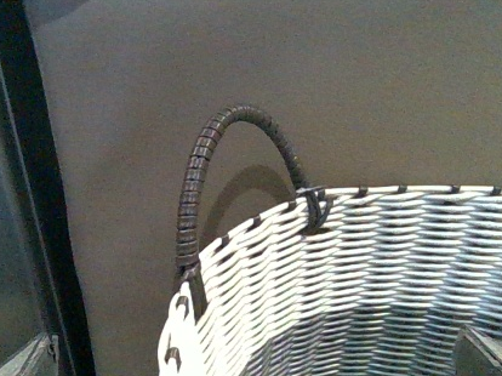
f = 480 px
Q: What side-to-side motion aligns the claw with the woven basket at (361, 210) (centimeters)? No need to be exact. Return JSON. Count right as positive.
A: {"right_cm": 12}
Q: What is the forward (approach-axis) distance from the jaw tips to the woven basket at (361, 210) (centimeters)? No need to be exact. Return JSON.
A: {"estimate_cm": 26}
